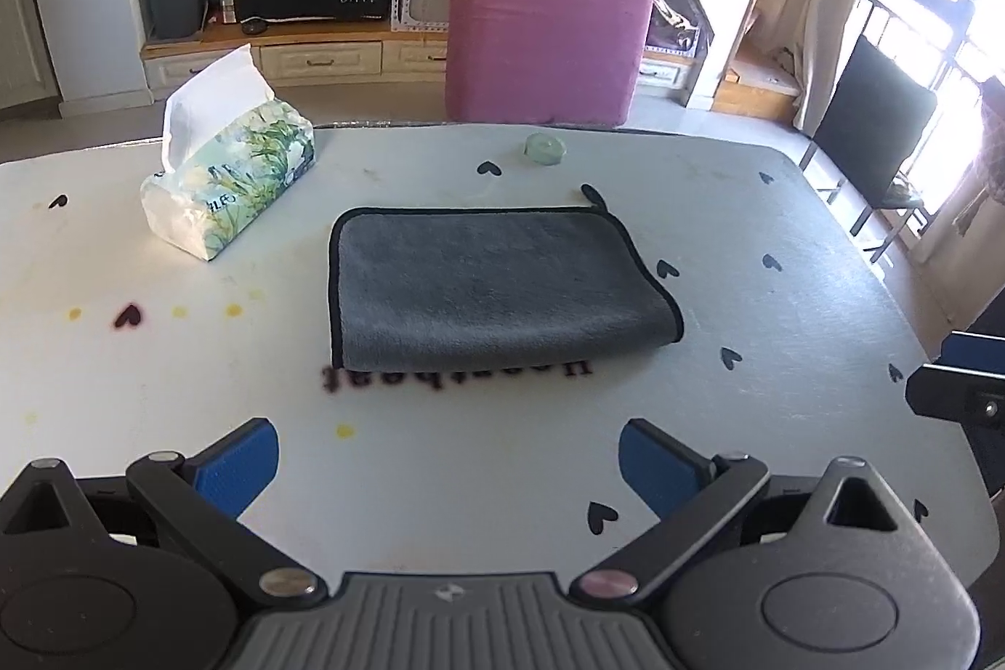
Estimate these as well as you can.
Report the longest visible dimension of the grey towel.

About 29.5 cm.

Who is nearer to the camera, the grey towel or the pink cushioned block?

The grey towel.

